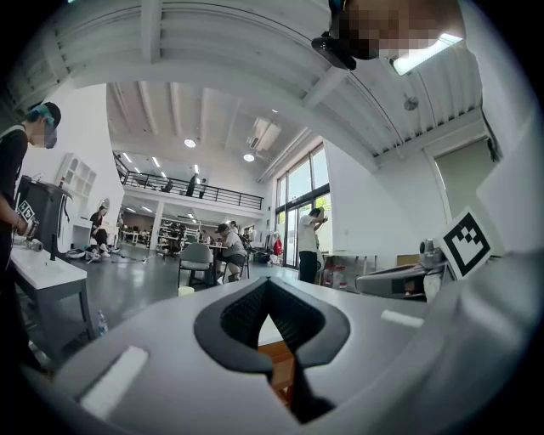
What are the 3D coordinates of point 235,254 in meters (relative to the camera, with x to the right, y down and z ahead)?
(-0.618, 0.748, 2.322)

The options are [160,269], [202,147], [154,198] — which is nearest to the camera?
[160,269]

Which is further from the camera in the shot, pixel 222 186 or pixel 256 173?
pixel 256 173

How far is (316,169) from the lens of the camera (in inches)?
171.02

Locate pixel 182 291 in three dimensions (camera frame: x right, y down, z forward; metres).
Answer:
(-0.437, 0.395, 0.528)

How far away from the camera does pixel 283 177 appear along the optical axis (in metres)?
6.540

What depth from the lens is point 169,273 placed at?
7.243 feet

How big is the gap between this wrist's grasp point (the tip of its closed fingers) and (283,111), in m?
1.794

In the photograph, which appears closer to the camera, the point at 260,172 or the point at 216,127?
the point at 216,127

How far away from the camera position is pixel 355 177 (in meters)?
2.607

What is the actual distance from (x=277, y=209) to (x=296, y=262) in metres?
2.873

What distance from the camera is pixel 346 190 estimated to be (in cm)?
281.4

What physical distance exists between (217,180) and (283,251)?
5.157 meters

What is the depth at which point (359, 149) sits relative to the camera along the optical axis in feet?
5.817

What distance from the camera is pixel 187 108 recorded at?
169.31 inches

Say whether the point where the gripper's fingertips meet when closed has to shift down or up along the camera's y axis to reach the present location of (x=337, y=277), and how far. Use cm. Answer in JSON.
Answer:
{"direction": "down", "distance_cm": 110.5}

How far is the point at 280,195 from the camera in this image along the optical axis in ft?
21.243

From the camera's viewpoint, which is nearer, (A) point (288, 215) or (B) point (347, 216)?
(B) point (347, 216)

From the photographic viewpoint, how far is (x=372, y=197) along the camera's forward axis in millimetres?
2207

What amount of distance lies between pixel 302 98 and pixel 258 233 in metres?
6.734

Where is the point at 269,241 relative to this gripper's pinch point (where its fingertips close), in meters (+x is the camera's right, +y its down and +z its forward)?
(0.074, 1.077, 5.208)

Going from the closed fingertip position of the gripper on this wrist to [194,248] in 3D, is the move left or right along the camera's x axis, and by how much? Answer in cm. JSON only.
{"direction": "left", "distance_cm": 98.8}

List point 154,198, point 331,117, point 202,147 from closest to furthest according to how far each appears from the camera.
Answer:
1. point 331,117
2. point 154,198
3. point 202,147

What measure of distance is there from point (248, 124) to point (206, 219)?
6.236 m

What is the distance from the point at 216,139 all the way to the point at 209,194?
10.331 feet

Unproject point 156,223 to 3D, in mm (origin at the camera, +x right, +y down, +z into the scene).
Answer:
(-5126, 419, 4852)

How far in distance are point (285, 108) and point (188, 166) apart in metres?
7.360
